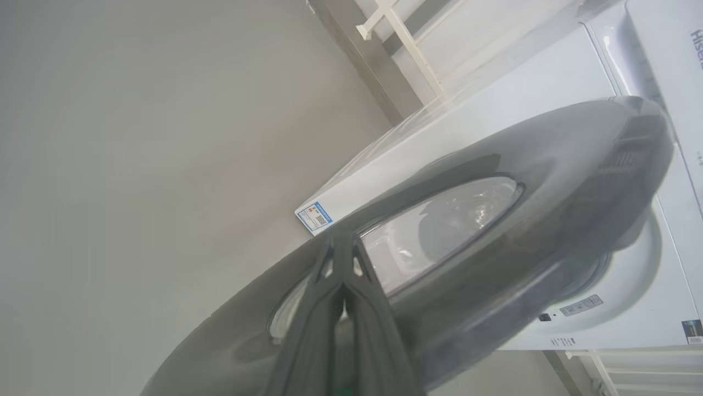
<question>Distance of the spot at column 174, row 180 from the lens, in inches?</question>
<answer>22.7 inches</answer>
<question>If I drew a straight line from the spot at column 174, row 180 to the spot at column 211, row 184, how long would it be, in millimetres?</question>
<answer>75 millimetres</answer>
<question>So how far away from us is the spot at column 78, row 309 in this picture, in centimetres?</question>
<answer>41.9 centimetres</answer>
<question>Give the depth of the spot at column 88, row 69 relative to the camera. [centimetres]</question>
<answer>53.4 centimetres</answer>
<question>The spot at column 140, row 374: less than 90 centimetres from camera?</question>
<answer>yes</answer>
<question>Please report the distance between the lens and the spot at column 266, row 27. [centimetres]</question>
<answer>88.0 centimetres</answer>
